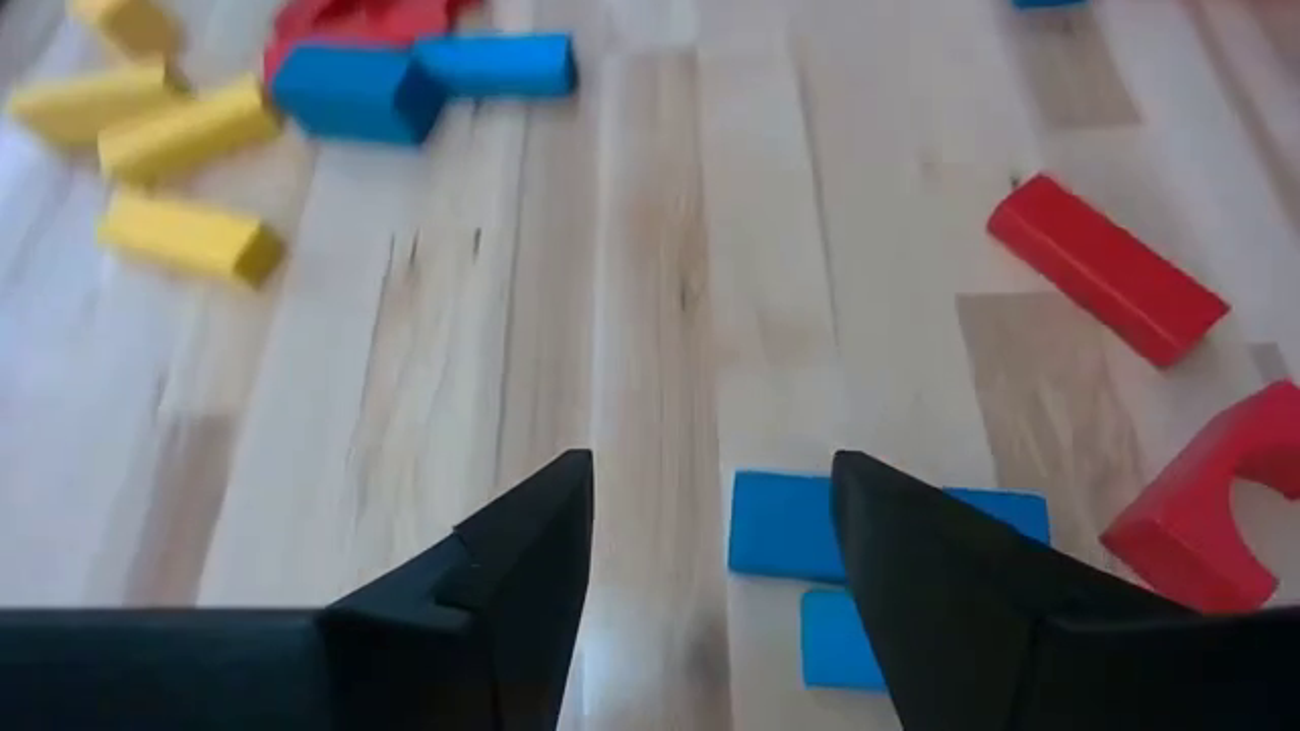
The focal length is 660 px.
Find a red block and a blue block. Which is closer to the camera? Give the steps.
Red block: pixel (1112, 275), depth ~ 21.6 cm
Blue block: pixel (358, 92), depth ~ 27.3 cm
Comparison: 21.6 < 27.3
Closer: red block
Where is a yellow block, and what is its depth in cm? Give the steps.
Pixel: (210, 242)
Endpoints: (103, 218), (281, 258)
Size in the image = sqrt((281 - 103)**2 + (258 - 218)**2) = 182 px
Real size ~ 8.0 cm
Depth = focal length * real size / size in the image = 660 * 8.0 / 182 = 29.0 cm
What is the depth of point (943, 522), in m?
0.078
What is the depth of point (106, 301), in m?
0.276
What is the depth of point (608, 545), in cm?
21.0
